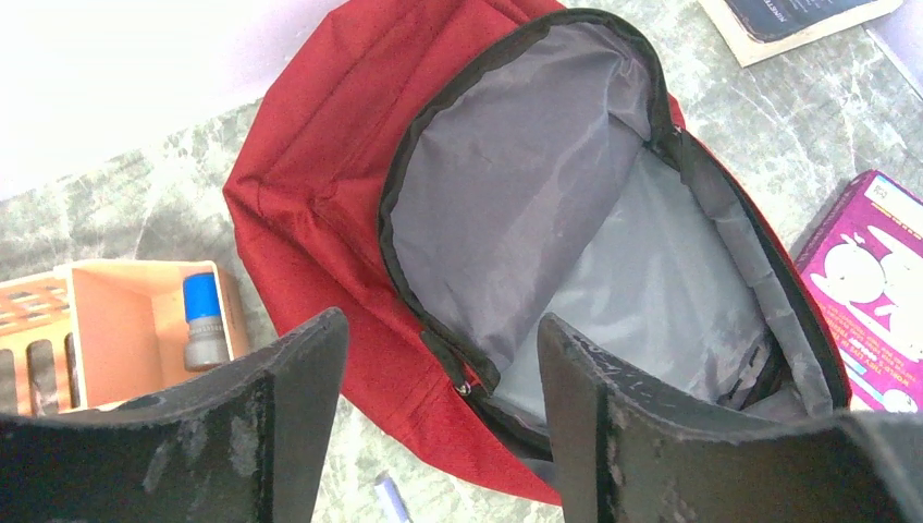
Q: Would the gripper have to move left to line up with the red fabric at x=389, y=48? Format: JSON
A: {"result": true}
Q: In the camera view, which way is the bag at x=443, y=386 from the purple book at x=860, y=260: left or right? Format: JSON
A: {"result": "left"}
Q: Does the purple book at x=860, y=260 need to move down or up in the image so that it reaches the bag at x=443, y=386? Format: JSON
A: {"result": "down"}
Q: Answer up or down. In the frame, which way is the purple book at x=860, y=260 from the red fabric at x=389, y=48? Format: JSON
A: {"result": "down"}
